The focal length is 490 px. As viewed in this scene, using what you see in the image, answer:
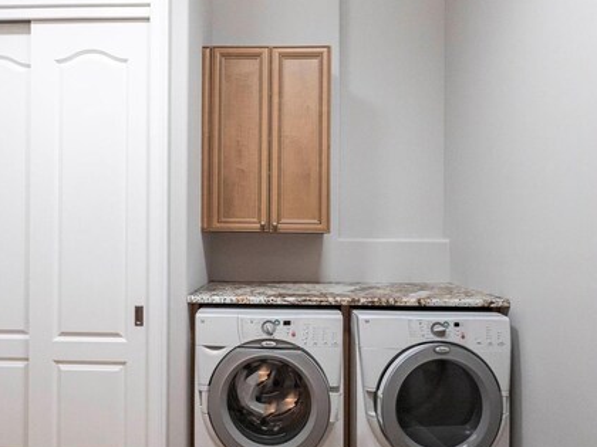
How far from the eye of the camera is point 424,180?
119 inches

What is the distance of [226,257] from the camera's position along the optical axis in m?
2.90

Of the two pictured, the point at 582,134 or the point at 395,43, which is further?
the point at 395,43

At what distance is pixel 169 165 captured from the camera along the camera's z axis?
2.19 metres

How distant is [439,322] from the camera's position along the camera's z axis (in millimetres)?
2092

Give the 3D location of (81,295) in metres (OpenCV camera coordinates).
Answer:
(-1.00, 0.33, 2.18)

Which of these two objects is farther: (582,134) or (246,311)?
(246,311)

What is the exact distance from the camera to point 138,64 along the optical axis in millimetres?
2237

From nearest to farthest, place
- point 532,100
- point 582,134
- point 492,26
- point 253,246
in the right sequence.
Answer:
point 582,134
point 532,100
point 492,26
point 253,246

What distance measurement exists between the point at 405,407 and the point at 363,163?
4.79 ft

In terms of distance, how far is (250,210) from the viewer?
2.57 m

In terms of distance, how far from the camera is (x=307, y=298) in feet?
7.17

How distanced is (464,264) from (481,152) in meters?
0.61

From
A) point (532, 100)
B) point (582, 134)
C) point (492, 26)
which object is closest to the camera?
point (582, 134)

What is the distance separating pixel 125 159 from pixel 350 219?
1.37m

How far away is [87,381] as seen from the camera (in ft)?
7.08

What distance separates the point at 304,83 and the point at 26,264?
1635mm

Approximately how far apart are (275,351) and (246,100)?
4.27 feet

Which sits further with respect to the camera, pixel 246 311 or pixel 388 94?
pixel 388 94

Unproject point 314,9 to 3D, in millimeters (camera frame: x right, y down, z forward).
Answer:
(88, -1256, 2974)

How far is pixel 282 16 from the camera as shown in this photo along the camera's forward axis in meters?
2.97

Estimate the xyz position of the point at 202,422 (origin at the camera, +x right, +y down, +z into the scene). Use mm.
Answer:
(-416, 861, 2067)

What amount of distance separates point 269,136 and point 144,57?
2.35 feet
